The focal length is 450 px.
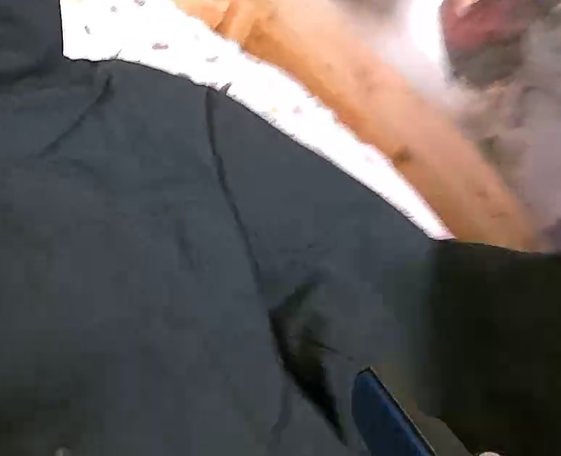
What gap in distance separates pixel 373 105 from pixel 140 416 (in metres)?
0.506

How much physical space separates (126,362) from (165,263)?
0.208 feet

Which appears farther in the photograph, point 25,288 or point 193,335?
point 193,335

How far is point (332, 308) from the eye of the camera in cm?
27.4

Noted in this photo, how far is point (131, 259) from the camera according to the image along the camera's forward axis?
0.238 metres

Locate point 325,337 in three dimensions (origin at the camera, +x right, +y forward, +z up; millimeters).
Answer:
(29, 264, -65)

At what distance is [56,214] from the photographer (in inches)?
8.98

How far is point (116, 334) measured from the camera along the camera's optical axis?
212mm

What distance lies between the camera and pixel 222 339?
0.815ft

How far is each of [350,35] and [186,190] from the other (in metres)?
0.445

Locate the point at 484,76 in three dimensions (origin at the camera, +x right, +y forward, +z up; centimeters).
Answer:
(25.4, 47.8, 17.7)

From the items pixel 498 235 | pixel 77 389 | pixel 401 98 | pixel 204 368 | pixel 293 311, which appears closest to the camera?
pixel 77 389

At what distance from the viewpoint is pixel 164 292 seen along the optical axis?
0.240 m

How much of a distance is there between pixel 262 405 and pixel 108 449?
0.095 m

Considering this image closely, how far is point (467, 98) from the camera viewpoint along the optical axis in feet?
1.767

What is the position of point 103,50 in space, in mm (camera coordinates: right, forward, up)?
(-152, 357, 163)

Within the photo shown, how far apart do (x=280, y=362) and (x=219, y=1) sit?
570 mm

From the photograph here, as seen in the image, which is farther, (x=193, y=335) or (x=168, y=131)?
(x=168, y=131)

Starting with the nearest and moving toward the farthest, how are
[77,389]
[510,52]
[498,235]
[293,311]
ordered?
[77,389], [293,311], [510,52], [498,235]

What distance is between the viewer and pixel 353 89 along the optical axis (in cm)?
60.0

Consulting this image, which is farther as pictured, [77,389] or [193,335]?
[193,335]

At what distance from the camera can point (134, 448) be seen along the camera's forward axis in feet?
0.588

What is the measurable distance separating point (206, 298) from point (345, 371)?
95mm
